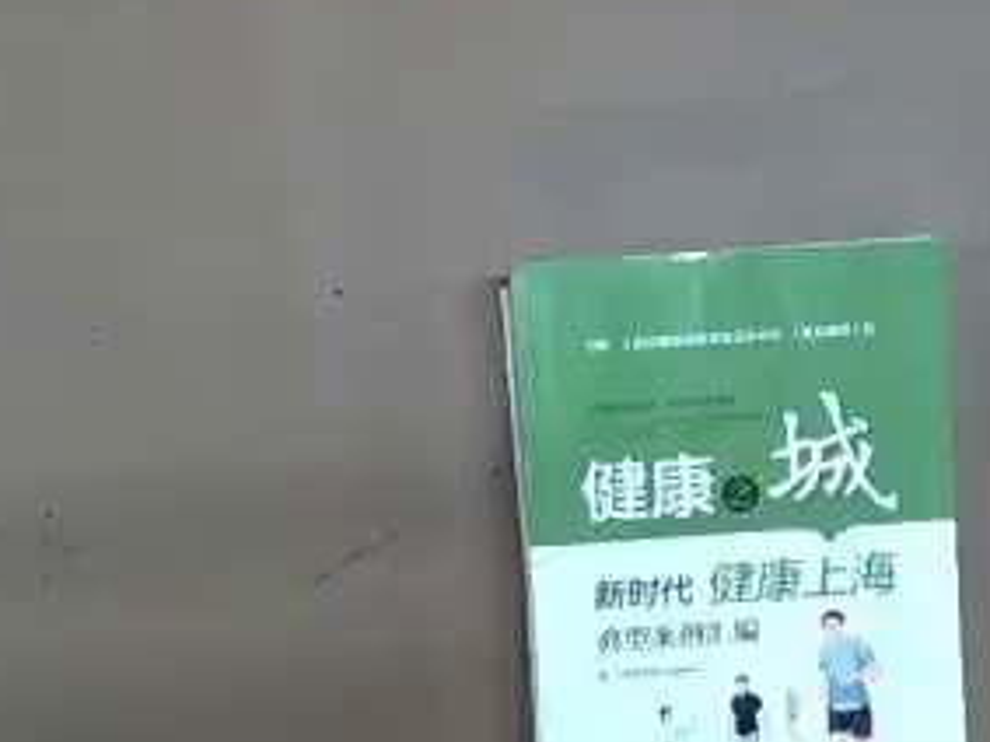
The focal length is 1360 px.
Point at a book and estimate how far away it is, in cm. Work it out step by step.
Location: (732, 421)
Edge pixels: (528, 557), (954, 535)
Size in the image = sqrt((954 - 528)^2 + (557 - 535)^2) = 427 px
Real size ≈ 17.2 cm
Depth = focal length * real size / size in the image = 1360 * 17.2 / 427 = 54.8 cm
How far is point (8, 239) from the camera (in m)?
0.57
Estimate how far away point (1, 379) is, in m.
0.57
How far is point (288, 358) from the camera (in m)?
0.58
